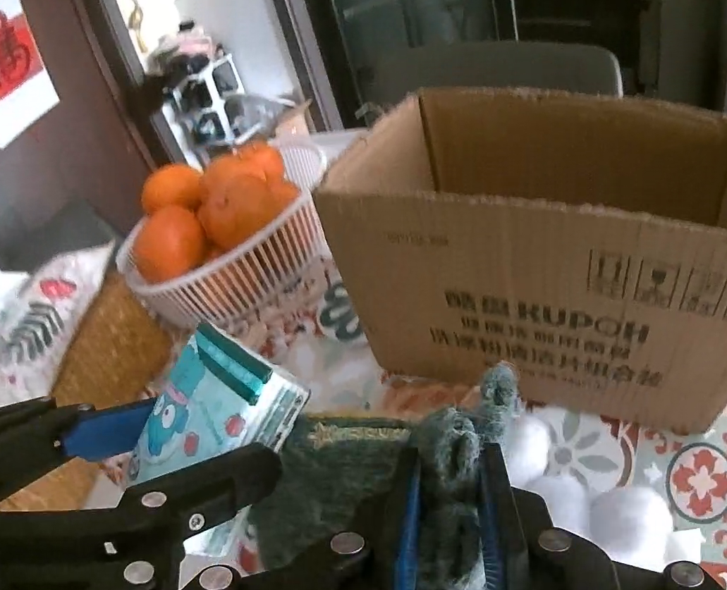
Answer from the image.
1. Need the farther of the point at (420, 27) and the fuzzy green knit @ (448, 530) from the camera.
point at (420, 27)
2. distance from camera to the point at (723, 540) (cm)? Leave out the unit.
15.0
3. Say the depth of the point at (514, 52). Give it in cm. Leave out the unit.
50.4
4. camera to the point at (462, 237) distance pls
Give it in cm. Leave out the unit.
18.5
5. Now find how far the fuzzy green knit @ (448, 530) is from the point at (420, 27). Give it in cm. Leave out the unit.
161.8
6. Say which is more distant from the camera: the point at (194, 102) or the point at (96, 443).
point at (194, 102)
